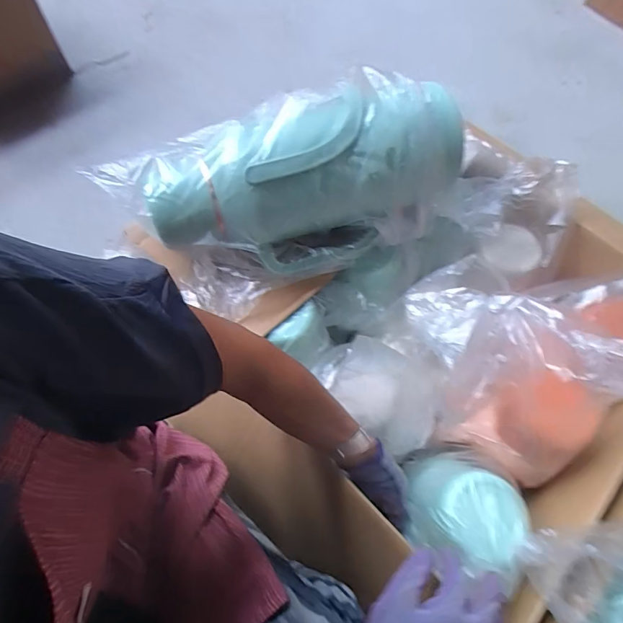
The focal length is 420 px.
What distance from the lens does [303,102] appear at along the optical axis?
47.9 centimetres

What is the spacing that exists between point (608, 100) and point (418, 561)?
72.68 inches

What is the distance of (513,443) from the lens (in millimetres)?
533

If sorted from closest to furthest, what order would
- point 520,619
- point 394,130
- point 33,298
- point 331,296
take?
point 33,298 < point 520,619 < point 394,130 < point 331,296

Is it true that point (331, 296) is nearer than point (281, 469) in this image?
No

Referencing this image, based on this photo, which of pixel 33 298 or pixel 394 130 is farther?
pixel 394 130

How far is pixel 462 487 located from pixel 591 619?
157mm

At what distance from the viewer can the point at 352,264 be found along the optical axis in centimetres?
59.3

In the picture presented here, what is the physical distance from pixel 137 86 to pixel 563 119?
1.570 meters

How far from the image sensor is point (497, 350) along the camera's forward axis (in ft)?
1.647

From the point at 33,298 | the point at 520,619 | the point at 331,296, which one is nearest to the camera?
the point at 33,298

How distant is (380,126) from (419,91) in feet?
0.234

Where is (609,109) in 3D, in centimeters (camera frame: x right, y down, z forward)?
(110.4, -74.6, 155.6)

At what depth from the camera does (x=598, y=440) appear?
566 millimetres

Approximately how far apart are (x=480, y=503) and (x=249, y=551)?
25.1 cm

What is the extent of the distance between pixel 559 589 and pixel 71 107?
1.738m

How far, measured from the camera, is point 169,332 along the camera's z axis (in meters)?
0.283

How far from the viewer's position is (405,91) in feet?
1.635

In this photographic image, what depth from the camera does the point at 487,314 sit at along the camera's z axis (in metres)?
0.511

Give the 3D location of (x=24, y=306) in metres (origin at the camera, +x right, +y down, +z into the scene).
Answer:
(-0.139, -0.003, 0.204)

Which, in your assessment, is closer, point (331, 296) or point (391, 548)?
point (391, 548)

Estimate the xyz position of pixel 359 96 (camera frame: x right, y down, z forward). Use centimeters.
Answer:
(5.6, -25.1, 49.3)

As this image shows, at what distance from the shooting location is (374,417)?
1.605 feet
